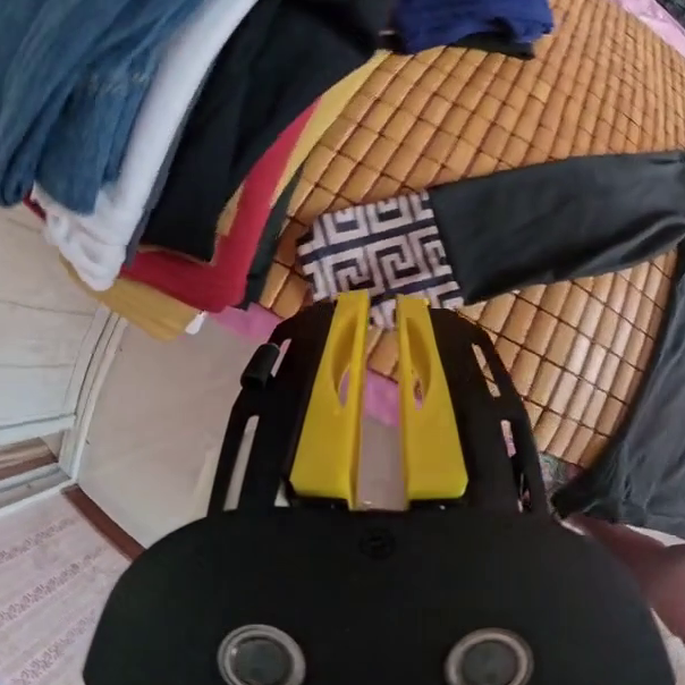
how far away is point (558,360) from the camera in this shot
[a] 56.9 cm [b] 27.3 cm
-> b
Estimate depth: point (365,269).
[a] 48.9 cm [b] 28.2 cm
-> b
Point (558,360) is how far from point (332,250)?
[a] 24.8 cm [b] 39.3 cm
-> a
How far is point (293,218) from me, looking through this camera?
[a] 42.2 cm [b] 29.5 cm
-> b
Depth of point (213,91) from the viewer?
[a] 26.3 cm [b] 5.5 cm [c] 2.5 cm [d] 12.0 cm
-> d
